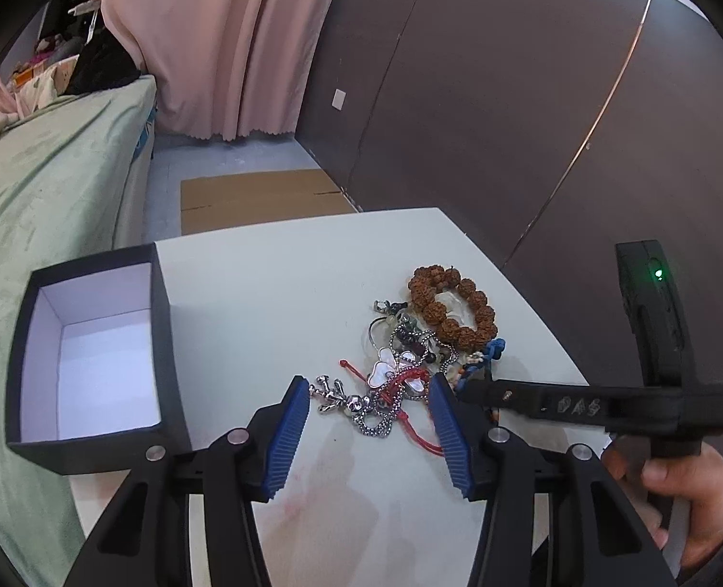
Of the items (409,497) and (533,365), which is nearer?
(409,497)

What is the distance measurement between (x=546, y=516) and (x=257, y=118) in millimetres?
1758

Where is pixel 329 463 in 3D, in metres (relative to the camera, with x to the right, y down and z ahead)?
(-0.019, 0.099, 0.152)

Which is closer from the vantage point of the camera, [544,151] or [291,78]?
[544,151]

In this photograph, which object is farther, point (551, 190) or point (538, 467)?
point (551, 190)

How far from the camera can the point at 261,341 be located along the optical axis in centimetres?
19.4

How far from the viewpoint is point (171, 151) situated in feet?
3.913

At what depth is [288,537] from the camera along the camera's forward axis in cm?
11.4

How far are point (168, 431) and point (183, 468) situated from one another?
0.042m

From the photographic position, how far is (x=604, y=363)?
486 millimetres

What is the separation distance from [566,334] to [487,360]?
524 millimetres

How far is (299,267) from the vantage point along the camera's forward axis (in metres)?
0.252

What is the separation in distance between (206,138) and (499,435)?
1.712 metres

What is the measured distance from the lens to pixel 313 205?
1134 mm

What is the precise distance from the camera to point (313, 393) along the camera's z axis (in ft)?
0.591

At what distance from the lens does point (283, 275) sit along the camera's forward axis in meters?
0.240

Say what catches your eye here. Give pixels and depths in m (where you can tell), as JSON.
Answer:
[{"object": "brown bead bracelet", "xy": [451, 306]}, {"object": "white table", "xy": [275, 273], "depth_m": 0.239}, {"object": "green bed", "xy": [44, 177]}, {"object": "dark panelled wall", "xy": [515, 119], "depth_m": 0.553}, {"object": "red cord", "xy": [419, 439]}]

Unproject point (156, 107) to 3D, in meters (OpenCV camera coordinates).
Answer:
(-1.001, -0.912, 0.956)
